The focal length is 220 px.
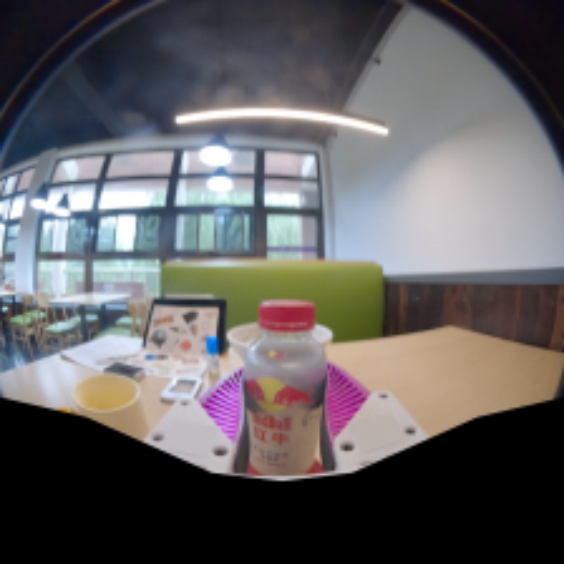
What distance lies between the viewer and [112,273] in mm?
2430

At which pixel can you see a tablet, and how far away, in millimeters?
(182, 328), 565 millimeters

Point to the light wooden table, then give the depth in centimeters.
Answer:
(454, 373), 29.2 centimeters

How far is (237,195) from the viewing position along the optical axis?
2.968 m

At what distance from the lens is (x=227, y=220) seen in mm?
2934

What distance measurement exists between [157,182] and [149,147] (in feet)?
2.209

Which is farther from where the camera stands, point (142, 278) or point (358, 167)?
point (142, 278)

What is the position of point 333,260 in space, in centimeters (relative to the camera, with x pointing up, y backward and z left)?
(11.5, -123.2, -28.7)

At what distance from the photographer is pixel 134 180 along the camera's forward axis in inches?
98.04

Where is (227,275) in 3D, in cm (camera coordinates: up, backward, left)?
(2.7, -113.8, 29.3)

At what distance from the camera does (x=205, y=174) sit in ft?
9.312

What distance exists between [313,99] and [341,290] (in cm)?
252.8

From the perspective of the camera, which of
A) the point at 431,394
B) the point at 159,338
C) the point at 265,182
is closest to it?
the point at 431,394

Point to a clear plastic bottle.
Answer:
(285,394)

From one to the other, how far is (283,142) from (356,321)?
9.971 ft

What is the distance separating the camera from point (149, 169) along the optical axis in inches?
101.07

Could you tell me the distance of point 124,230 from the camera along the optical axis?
8.171 ft

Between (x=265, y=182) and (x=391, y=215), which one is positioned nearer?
(x=391, y=215)

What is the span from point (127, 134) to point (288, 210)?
3.063 meters

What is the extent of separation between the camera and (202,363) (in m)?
0.459

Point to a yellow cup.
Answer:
[107, 394]
